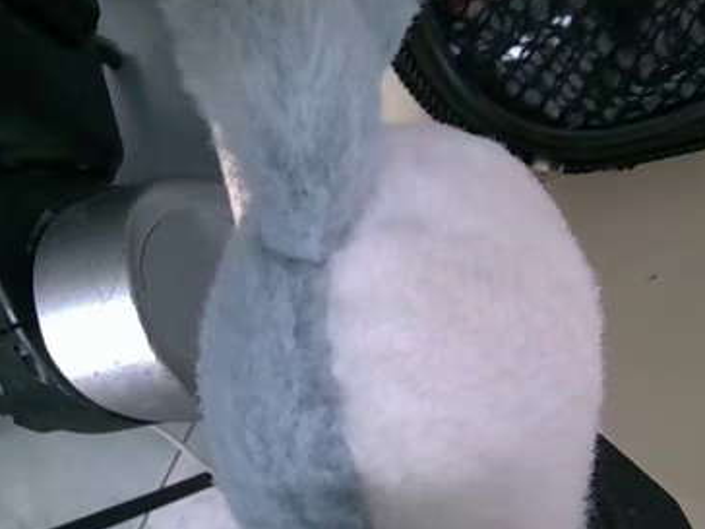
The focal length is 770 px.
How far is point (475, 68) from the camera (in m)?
0.144
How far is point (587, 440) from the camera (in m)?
0.064
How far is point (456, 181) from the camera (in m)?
0.062
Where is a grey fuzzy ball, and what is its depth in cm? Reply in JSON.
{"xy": [390, 402], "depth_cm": 5.7}
